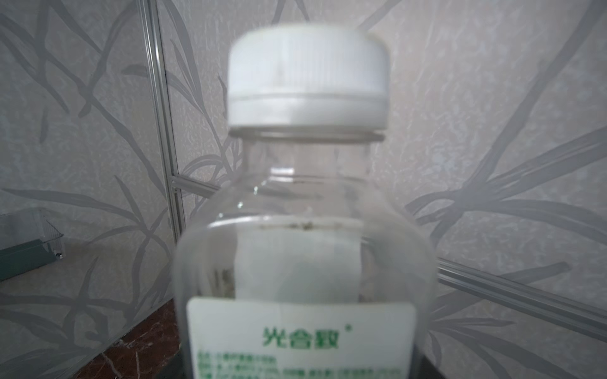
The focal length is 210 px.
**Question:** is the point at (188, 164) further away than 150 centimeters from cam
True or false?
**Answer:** false

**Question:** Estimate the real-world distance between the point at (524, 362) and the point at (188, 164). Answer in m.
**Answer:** The distance is about 0.906 meters.

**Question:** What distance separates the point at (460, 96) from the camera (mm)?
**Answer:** 333 millimeters.

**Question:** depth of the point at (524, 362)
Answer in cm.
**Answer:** Looks like 39.4 centimeters.

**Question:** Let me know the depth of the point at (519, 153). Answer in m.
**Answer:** Close to 0.320 meters.

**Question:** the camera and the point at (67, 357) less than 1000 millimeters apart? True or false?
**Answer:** true

